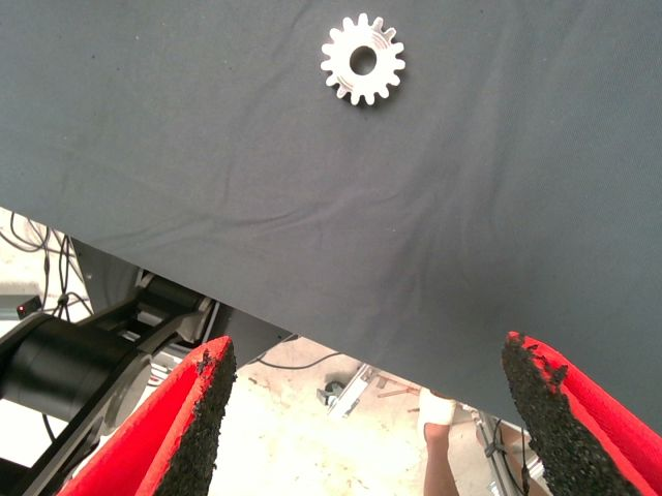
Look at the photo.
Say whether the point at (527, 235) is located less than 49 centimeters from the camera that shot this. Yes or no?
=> yes
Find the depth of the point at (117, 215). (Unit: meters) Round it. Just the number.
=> 0.31
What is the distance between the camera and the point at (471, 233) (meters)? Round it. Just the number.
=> 0.30
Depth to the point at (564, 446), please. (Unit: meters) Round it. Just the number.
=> 0.07
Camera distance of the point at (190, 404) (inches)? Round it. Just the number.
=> 3
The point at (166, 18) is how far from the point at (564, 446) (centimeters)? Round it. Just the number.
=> 31
